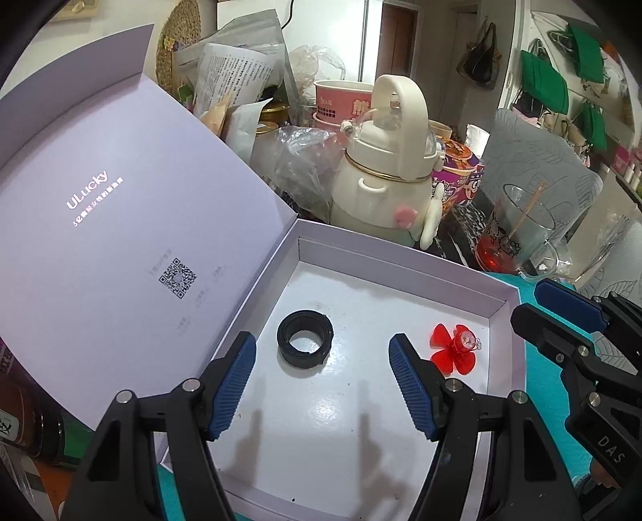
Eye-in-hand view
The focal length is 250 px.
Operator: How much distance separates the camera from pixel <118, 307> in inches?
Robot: 4.0 in
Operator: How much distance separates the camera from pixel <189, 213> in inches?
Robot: 5.6 in
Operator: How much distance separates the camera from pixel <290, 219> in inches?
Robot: 8.0 in
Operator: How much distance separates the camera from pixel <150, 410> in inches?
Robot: 2.4 in
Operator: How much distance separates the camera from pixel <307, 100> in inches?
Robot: 15.8 in
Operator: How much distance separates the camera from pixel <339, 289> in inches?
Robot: 9.1 in
